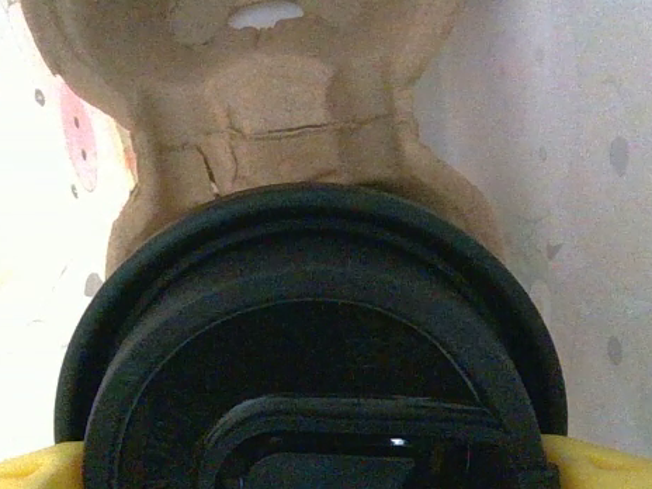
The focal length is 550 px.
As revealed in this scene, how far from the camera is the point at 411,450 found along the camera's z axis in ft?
0.25

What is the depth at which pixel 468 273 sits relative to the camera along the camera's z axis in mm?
89

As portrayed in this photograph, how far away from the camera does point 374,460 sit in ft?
0.25

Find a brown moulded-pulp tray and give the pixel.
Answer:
(262,48)

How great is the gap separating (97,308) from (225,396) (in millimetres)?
27

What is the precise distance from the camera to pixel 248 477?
0.08 metres

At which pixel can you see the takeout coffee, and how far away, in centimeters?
(314, 399), 7.5 centimeters

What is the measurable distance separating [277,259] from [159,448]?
33 millimetres

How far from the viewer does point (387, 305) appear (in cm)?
7.4

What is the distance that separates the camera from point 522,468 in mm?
77

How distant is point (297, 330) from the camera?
0.08m

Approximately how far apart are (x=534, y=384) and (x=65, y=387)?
0.08 metres

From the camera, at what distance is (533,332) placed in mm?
92

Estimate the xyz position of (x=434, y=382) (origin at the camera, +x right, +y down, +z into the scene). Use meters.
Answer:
(0.015, 0.020, 0.078)

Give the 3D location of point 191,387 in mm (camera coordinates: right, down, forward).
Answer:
(-19, 20, 77)

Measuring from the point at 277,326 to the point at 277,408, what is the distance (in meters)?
0.01
